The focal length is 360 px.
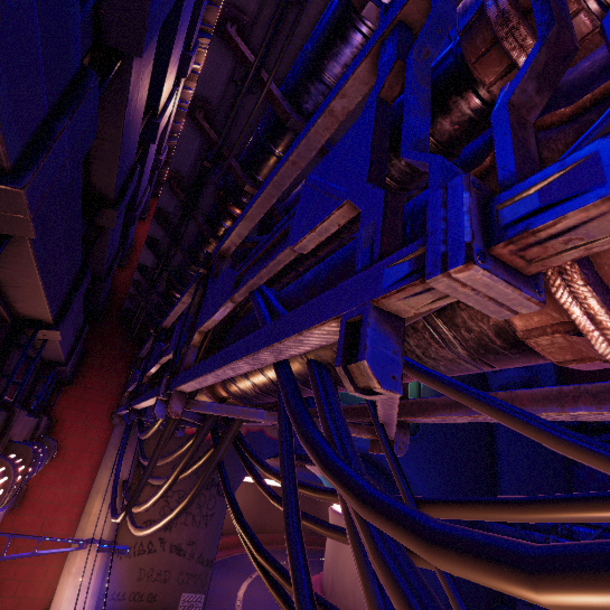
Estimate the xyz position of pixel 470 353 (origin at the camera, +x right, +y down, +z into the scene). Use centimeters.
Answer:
(99, 29, 223)

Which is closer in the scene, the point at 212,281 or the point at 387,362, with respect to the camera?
the point at 387,362

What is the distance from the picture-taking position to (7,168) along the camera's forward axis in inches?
104

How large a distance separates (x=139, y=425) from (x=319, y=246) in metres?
7.50

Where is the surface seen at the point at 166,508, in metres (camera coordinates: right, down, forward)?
(-5.53, 8.05, 14.07)

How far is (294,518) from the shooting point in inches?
92.7

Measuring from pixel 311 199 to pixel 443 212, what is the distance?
162 centimetres

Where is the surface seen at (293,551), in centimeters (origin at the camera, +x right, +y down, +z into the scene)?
(-8, 149, 220)

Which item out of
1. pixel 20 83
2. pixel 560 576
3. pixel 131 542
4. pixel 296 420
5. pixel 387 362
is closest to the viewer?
pixel 560 576

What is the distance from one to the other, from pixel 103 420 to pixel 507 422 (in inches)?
694

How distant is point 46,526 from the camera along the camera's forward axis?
44.4ft

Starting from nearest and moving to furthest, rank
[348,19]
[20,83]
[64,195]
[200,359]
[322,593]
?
[20,83], [348,19], [64,195], [200,359], [322,593]

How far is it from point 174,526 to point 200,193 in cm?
1333

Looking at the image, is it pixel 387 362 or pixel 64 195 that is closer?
pixel 387 362

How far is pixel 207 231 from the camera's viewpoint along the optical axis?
734cm

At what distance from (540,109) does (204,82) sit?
541cm

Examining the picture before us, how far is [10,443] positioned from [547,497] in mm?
7850

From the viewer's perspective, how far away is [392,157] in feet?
9.83

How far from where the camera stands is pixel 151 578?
43.4 ft

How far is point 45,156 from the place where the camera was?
9.44 feet

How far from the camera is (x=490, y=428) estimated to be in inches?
1003

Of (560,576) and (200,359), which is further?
(200,359)

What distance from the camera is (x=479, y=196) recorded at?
1160 millimetres
